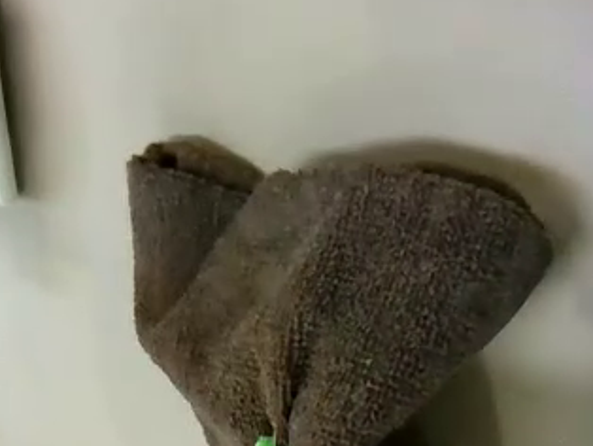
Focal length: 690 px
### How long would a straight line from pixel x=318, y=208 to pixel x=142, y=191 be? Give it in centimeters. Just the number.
6.4

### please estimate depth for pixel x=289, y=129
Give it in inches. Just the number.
7.4

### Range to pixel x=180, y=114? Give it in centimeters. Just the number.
21.4

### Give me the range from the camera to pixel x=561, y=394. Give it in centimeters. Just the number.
15.3

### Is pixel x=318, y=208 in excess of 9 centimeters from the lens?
Yep

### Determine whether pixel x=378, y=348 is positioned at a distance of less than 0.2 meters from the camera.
Yep

